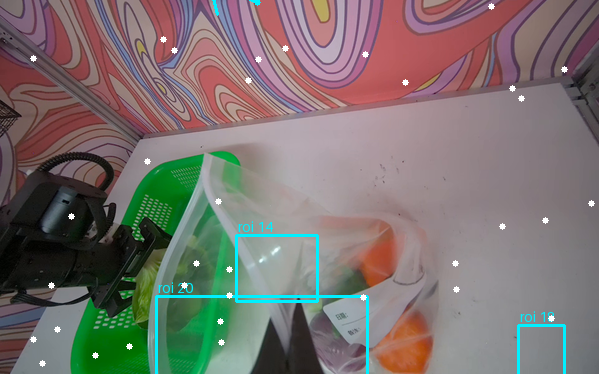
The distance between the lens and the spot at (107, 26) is 19.3 inches.
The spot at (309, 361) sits 2.3 inches from the camera.
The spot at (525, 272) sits 11.0 inches from the camera.
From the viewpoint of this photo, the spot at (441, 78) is 17.5 inches away.
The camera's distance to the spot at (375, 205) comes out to 15.2 inches.
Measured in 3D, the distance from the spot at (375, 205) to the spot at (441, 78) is 12.0 inches.
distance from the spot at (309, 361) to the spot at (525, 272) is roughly 15.2 inches
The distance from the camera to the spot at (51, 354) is 18.4 inches.
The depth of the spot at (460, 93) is 17.7 inches.
